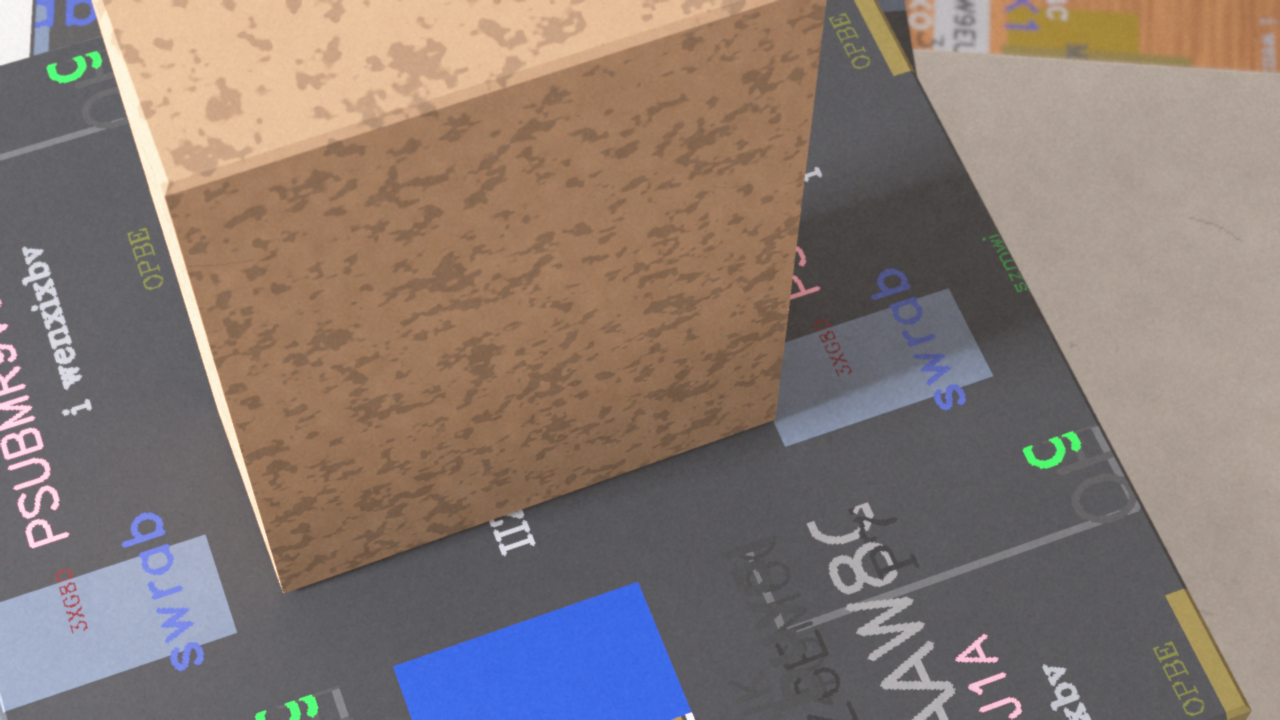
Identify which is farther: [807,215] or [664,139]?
[807,215]

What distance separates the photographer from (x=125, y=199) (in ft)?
1.126

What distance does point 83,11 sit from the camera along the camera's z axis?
400mm

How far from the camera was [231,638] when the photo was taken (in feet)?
1.021

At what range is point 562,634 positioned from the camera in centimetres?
31.2

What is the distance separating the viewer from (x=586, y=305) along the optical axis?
0.919 feet

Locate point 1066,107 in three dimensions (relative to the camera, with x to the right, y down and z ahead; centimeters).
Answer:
(7.5, -4.4, 43.1)

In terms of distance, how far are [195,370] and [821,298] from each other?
8.6cm

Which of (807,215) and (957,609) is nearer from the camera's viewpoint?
(957,609)

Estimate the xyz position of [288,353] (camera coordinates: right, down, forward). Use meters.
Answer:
(-0.038, -0.001, 0.264)

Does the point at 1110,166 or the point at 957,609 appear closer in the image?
the point at 957,609

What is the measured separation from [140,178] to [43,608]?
2.59 inches

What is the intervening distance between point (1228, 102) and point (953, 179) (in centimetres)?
10.6

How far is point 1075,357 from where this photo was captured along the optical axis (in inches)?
16.00

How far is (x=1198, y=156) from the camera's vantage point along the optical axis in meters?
0.426

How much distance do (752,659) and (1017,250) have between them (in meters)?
0.130

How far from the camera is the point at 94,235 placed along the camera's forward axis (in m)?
0.340

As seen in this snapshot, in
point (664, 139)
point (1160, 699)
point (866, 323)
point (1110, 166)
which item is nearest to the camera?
point (664, 139)

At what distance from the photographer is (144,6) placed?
0.790 feet

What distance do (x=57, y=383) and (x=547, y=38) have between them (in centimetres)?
11.8

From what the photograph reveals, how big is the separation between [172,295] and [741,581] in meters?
0.088

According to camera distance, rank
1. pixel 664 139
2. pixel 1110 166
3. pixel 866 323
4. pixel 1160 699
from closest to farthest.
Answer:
pixel 664 139
pixel 1160 699
pixel 866 323
pixel 1110 166

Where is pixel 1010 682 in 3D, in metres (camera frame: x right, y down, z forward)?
(0.047, 0.041, 0.309)
